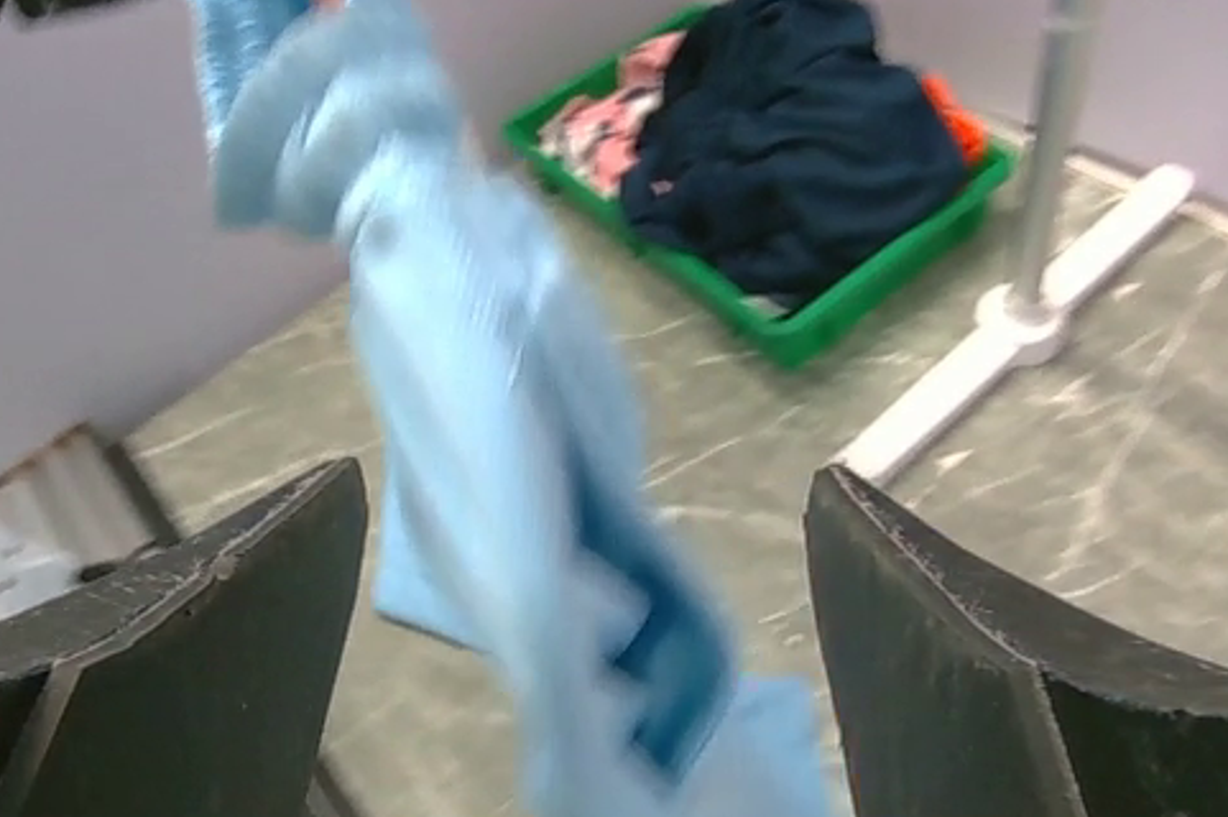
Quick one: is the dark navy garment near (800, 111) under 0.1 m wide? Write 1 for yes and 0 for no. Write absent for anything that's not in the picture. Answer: 0
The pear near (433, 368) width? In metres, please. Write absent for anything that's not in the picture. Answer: absent
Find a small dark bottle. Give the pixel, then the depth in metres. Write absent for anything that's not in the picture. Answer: absent
